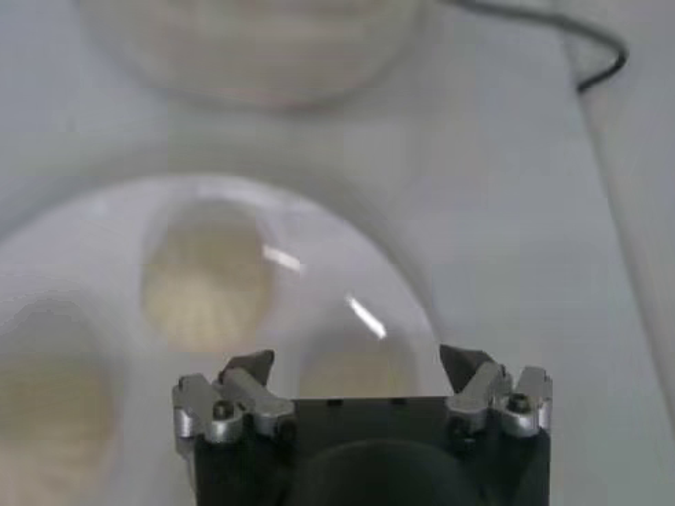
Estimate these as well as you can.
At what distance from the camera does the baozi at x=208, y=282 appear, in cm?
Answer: Approximately 29.9cm
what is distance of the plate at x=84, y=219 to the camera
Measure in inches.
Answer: Approximately 11.1in
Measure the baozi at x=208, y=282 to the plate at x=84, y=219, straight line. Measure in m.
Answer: Approximately 0.083m
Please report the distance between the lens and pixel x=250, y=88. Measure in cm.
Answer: Approximately 35.3cm
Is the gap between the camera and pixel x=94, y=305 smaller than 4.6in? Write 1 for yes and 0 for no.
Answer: 0
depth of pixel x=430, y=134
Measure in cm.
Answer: Approximately 38.1cm
